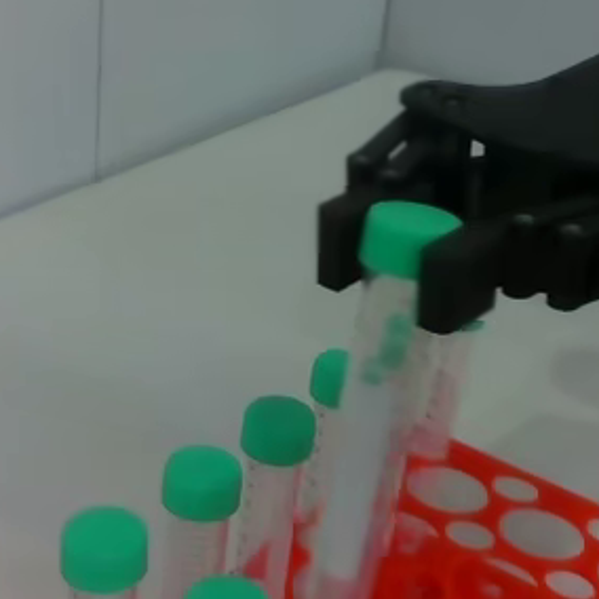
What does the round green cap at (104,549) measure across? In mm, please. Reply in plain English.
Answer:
Best guess: 20 mm.
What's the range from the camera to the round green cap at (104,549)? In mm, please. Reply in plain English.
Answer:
Roughly 307 mm.
